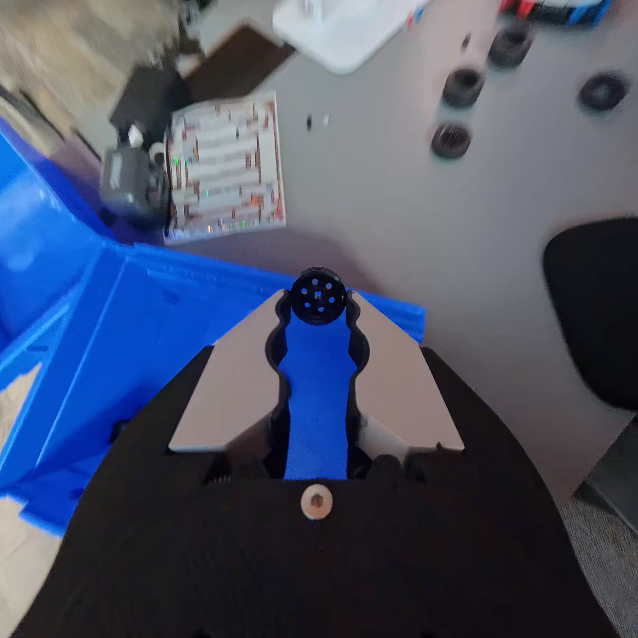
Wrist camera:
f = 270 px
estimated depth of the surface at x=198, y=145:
14.5 inches
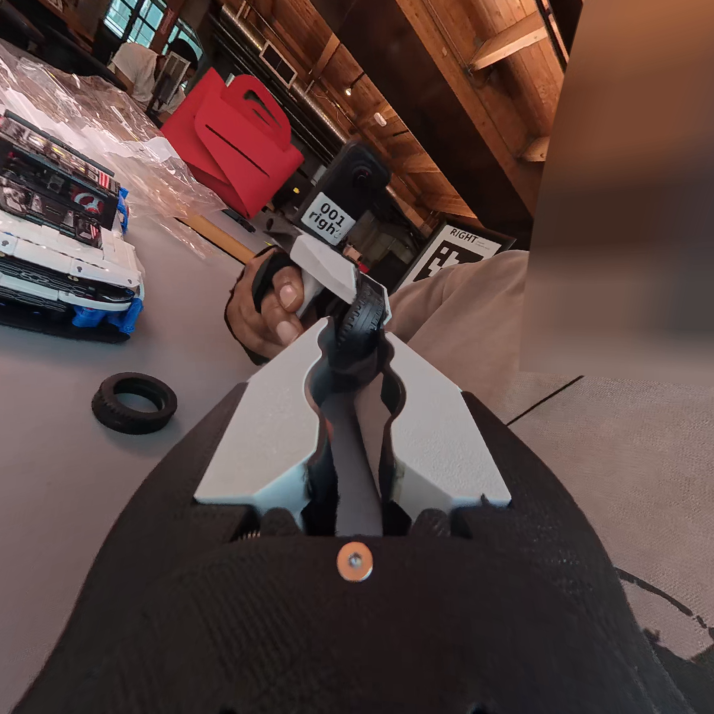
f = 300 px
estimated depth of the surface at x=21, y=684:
3.7 inches
